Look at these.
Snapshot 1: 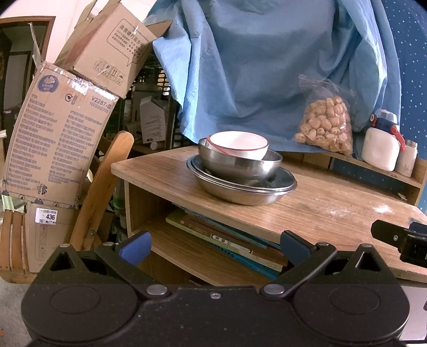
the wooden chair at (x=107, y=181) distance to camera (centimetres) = 41
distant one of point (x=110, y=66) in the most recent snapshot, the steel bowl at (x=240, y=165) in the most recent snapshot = point (x=110, y=66) in the most recent snapshot
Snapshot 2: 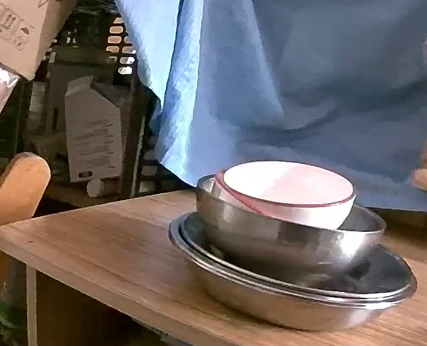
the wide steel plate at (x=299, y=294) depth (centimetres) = 22
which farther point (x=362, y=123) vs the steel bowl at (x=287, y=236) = point (x=362, y=123)
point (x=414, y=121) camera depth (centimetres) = 59
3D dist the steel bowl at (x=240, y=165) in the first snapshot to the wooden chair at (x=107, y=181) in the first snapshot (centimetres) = 32
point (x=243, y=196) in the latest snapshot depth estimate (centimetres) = 27
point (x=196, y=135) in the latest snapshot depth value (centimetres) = 55
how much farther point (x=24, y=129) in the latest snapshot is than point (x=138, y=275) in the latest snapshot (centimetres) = 45
